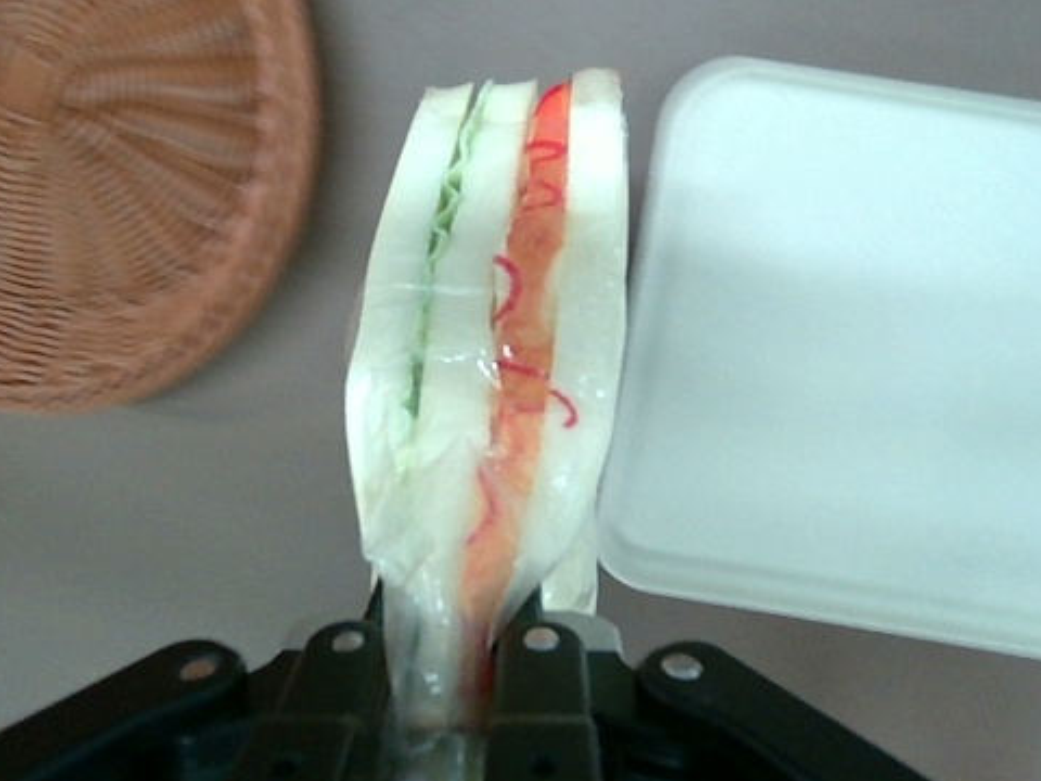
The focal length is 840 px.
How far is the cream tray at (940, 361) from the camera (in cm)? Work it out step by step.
Actual size: about 27.1 cm
Opposite edges: (904, 633), (984, 97)
Apparent size = sqrt((984 - 904)^2 + (633 - 97)^2) = 542 px
Depth = focal length * actual size / apparent size = 840 * 27.1 / 542 = 42.0 cm
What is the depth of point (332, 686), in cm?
10.6
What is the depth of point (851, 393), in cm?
40.6
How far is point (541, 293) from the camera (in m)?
0.145
